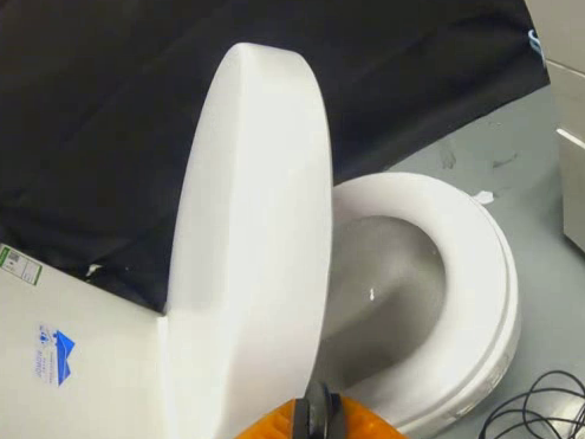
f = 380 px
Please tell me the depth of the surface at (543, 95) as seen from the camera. 114.0 centimetres
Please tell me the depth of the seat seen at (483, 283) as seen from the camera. 33.0 centimetres
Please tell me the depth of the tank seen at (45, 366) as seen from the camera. 36.8 centimetres
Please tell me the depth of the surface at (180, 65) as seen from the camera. 86.2 centimetres
